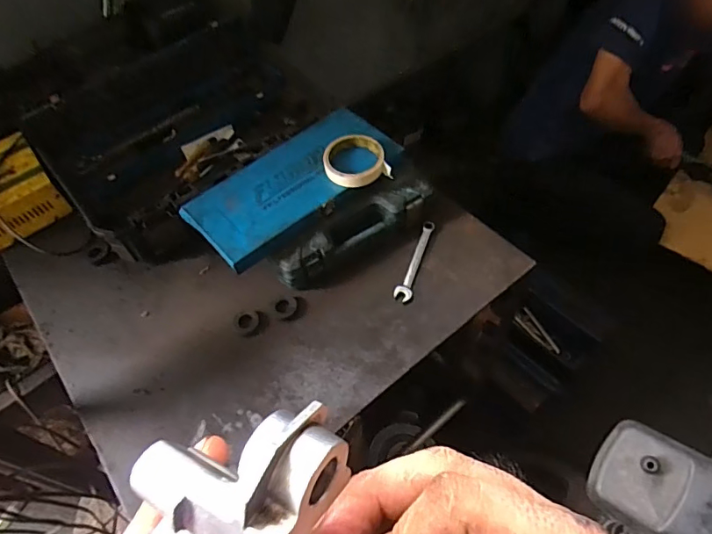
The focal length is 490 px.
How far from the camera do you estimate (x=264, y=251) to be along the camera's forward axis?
694 mm

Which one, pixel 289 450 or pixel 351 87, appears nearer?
pixel 289 450

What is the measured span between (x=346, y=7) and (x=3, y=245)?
0.843 meters

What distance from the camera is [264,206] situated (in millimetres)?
711

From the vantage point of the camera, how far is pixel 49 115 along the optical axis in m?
0.801

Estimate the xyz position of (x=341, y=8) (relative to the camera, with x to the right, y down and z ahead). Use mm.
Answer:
(-32, -582, 1098)

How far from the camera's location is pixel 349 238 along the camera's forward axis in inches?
28.78

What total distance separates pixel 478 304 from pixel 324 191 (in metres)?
0.280

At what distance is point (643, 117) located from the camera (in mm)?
1259

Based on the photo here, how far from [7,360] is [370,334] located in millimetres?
999

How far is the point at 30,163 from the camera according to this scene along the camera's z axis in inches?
34.10

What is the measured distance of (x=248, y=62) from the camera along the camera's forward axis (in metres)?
1.023

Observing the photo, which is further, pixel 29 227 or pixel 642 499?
pixel 29 227

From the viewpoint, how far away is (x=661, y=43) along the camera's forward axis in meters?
1.243

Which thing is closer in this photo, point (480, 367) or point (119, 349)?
point (119, 349)

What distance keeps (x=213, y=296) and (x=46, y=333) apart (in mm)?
256

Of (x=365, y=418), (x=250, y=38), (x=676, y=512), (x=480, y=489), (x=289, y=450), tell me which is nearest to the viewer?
(x=289, y=450)

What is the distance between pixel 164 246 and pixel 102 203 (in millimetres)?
171

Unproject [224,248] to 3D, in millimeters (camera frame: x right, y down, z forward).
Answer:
(-180, -26, 666)

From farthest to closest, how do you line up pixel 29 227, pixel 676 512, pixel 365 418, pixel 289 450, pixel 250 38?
pixel 365 418 > pixel 250 38 > pixel 29 227 > pixel 676 512 > pixel 289 450

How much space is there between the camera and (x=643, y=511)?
0.506 m

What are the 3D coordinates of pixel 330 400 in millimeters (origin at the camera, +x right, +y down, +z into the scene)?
(-33, 171, 627)

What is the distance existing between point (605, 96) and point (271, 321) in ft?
3.354
